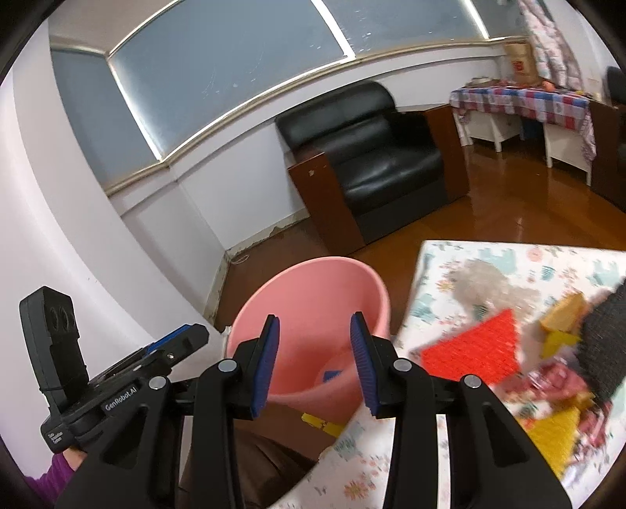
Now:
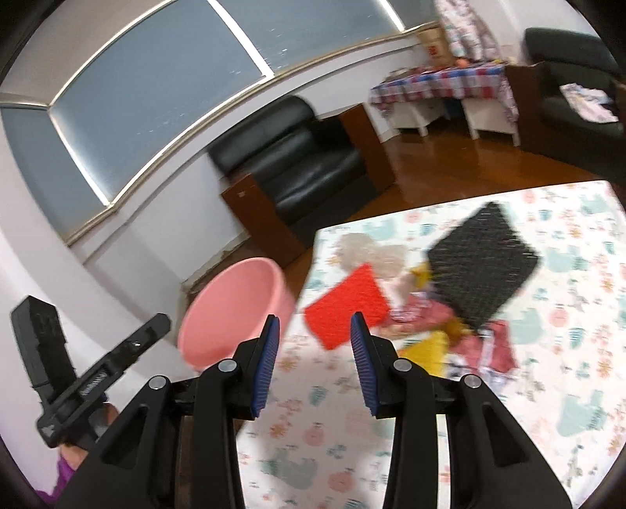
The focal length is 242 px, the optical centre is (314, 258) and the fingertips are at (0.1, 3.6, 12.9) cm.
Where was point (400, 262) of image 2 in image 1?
[528, 309]
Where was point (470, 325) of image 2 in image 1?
[595, 403]
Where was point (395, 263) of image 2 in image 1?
[523, 310]
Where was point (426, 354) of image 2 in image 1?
[560, 431]
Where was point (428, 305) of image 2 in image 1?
[566, 374]
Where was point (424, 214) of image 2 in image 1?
[545, 254]
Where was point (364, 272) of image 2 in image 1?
[507, 321]
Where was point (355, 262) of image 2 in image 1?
[487, 300]
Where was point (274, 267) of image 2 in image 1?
[376, 278]
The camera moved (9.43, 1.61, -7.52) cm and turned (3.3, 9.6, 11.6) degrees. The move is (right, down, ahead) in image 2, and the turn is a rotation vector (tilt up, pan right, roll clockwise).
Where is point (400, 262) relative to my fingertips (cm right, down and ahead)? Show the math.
Match in image 1: (528, 309)
Lens distortion: too large to triangulate
Depth ~ 27.1 cm
Right of the camera ~ 10.1 cm
Down from the camera ~ 0.5 cm
From the fingertips = (right, down, depth) - fingertips = (10.1, 0.5, 27.1) - (0.1, 3.6, 12.9) = (10.0, -3.1, 14.2) cm
Between the fingers? no
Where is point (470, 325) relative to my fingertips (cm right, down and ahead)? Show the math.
Match in image 1: (595, 403)
Lens distortion: too large to triangulate
Depth ~ 15.2 cm
Right of the camera ~ 12.0 cm
Down from the camera ~ 5.2 cm
From the fingertips = (right, down, depth) - fingertips = (12.0, 5.2, 15.2) - (0.1, 3.6, 12.9) = (11.9, 1.6, 2.3) cm
Between the fingers? no
